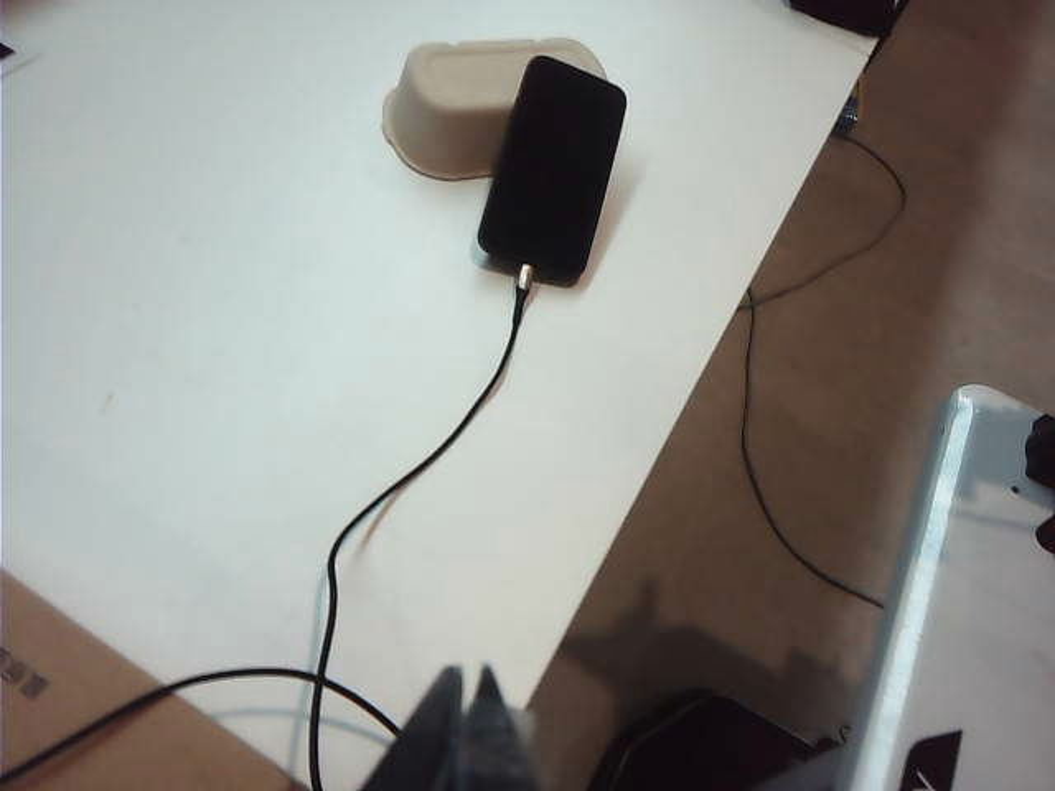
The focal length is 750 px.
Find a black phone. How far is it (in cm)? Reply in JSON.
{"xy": [566, 116], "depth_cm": 54.9}
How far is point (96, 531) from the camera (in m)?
0.40
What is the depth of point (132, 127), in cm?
54.5
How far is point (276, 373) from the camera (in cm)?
46.2
